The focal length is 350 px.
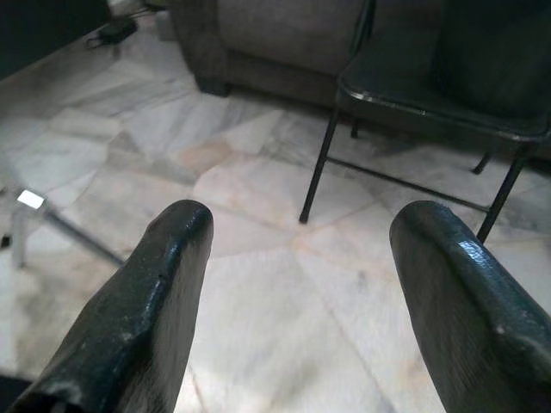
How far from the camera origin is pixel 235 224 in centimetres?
92.5

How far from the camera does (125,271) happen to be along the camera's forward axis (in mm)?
67

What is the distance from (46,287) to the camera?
0.80m

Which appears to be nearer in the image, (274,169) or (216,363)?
(216,363)

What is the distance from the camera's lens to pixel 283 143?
1143 millimetres

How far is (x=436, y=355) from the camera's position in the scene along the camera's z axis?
0.08 meters

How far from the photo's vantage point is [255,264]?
849 millimetres

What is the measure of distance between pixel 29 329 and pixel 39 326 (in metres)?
0.02

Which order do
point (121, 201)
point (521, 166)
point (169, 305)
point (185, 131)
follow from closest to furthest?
point (169, 305) → point (521, 166) → point (121, 201) → point (185, 131)

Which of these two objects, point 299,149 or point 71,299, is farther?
point 299,149

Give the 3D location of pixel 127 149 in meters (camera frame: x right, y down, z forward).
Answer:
(-0.472, -0.188, 1.122)

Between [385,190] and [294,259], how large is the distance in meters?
0.35

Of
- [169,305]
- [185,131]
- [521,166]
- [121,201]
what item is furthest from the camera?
[185,131]

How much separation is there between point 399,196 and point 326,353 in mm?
492

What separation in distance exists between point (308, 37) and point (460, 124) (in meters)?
0.55

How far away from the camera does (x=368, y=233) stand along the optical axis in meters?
0.91

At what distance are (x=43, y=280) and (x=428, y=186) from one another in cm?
104.1

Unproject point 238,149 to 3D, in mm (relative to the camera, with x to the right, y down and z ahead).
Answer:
(-116, -187, 1121)

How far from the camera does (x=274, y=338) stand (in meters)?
0.74

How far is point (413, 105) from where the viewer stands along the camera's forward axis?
0.59 meters

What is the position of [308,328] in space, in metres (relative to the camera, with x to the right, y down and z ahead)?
(0.074, 0.261, 0.752)

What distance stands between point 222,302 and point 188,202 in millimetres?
723

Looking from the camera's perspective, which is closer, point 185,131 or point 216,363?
point 216,363
